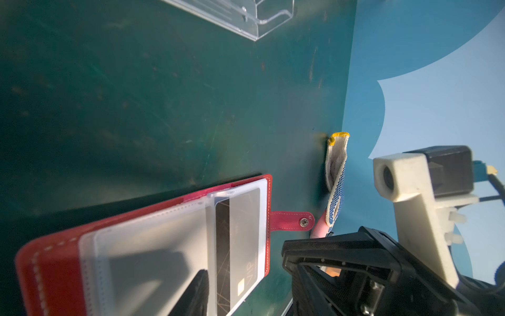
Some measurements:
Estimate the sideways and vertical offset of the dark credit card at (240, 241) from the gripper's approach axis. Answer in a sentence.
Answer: Move the gripper 7 mm left and 25 mm down.
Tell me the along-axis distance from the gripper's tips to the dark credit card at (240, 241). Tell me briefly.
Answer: Roughly 39 mm.
